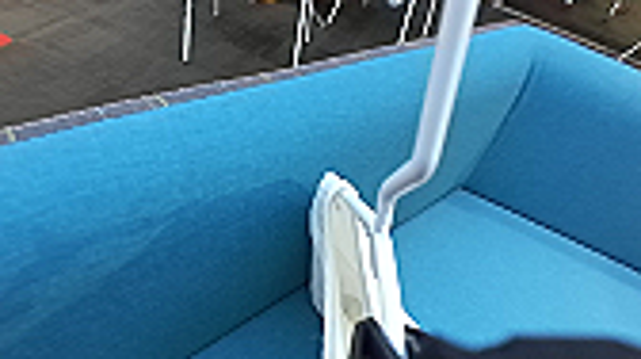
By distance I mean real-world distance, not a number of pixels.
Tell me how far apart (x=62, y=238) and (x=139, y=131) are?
9.8cm

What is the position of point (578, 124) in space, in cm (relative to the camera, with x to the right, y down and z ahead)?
(51.2, -12.7, 66.4)

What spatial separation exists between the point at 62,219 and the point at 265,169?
0.561 ft

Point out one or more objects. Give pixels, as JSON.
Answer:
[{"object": "white hanger", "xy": [429, 124]}]

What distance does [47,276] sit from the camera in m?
0.252

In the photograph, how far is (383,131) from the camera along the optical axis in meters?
0.448

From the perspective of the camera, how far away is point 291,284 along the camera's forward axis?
0.512 m

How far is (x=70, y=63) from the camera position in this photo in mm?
1553

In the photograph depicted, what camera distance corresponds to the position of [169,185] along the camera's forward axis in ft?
0.957

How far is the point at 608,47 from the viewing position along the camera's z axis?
3181 millimetres

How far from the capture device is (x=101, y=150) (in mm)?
263

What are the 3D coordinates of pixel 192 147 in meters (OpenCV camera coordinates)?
(-0.108, -0.037, 0.300)

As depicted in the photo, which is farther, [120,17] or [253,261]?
[120,17]

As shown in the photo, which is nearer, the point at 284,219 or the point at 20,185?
the point at 20,185

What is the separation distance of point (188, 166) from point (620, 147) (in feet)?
2.574

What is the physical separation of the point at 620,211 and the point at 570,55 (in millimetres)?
345

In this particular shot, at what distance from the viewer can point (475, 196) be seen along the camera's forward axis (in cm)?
81.1

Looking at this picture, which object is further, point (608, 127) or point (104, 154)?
point (608, 127)
